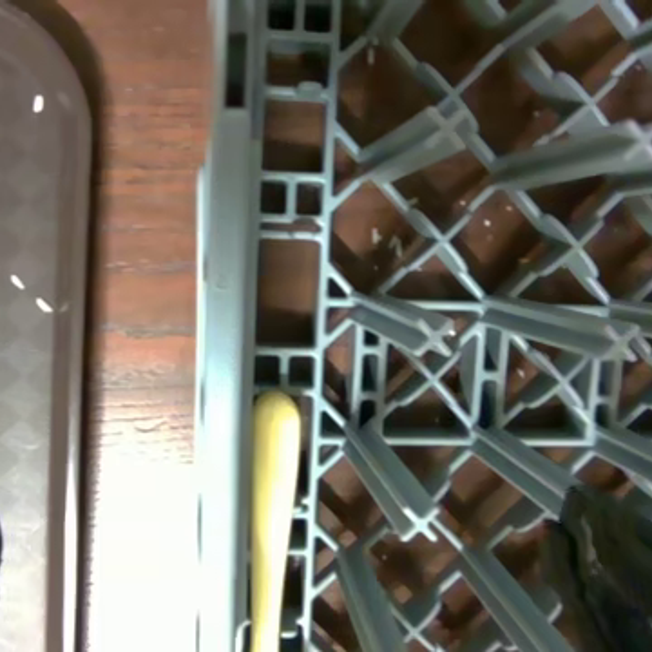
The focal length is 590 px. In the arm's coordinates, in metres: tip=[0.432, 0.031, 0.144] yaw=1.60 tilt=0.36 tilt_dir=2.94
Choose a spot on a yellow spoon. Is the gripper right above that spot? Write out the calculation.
Yellow spoon: at (278, 413)
Spot straight below the gripper: (249, 447)
Gap right in the image ≈ 0.015 m
Gap up in the image ≈ -0.008 m (measured parallel to the ground, though from here the point appears above the landing spot)
Image right, in the arm's axes = (cos(yaw), sin(yaw)) = (cos(1.60), sin(1.60)) = (-0.029, 1.000)
Image up, in the arm's axes = (-sin(yaw), cos(yaw)) = (-1.000, -0.029)
Move = gap right * image right + gap up * image up = 0.015 * (-0.029, 1.000) + (-0.008) * (-1.000, -0.029) = (0.008, 0.015) m
Goal = tip + move = (0.432, 0.031) + (0.008, 0.015) = (0.440, 0.046) m
Distance to move = sqrt(0.008^2 + 0.015^2) = 0.017 m
Lined up (within 0.02 m)? 0.017 < 0.02, so yes
